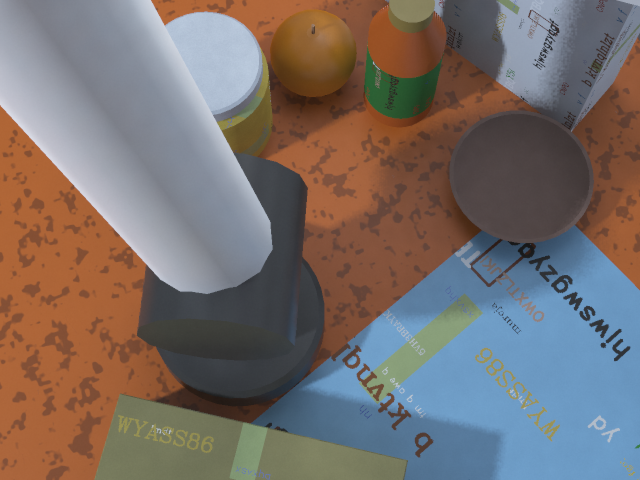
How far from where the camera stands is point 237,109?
2.423 feet

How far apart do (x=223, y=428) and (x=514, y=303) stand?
0.759ft

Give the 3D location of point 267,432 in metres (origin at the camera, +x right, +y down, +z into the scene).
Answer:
(-0.033, 0.122, 0.698)

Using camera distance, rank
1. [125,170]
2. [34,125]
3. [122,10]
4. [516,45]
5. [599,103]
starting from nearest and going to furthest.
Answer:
[122,10] → [34,125] → [125,170] → [516,45] → [599,103]

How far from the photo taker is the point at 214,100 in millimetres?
732

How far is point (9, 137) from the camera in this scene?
0.831 meters

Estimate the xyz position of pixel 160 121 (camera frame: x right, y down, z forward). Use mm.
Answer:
(-63, -47, 432)

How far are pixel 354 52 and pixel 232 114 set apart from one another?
123 millimetres

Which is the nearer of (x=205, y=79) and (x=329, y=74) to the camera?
(x=205, y=79)

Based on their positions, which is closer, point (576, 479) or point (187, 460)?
point (187, 460)

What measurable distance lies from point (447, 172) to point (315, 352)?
0.176 meters

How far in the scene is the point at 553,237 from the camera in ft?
2.559

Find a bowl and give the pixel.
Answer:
(521, 176)

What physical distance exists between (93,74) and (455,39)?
1.652ft

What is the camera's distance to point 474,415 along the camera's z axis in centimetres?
75.9

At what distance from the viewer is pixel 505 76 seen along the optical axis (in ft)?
2.730

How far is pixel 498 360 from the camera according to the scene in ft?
2.534

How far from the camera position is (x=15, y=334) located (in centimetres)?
77.9
